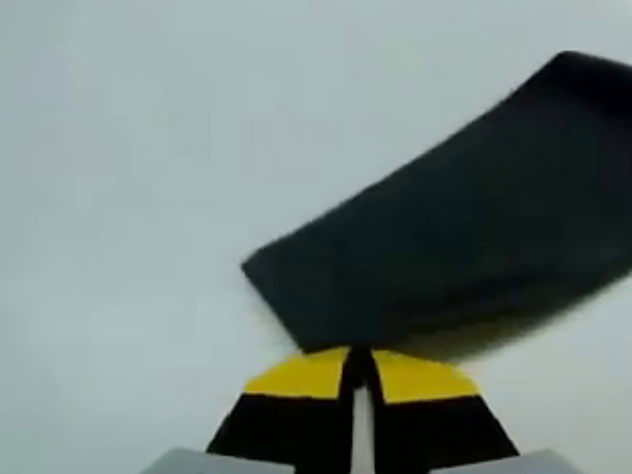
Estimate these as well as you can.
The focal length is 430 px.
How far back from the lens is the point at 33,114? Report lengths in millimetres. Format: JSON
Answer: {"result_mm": 308}
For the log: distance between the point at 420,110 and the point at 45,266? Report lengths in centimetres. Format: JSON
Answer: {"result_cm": 23}
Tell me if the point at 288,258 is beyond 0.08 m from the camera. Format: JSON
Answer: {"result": true}
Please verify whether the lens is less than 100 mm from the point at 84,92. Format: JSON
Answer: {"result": false}
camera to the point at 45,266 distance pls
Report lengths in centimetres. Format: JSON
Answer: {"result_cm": 21}
